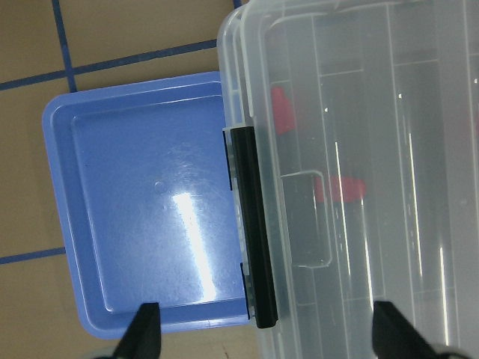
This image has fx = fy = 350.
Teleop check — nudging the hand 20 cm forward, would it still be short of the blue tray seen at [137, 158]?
Yes
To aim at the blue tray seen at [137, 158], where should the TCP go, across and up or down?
Left 15 cm and up 5 cm
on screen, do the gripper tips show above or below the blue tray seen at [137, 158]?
Below
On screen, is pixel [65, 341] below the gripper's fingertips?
Yes
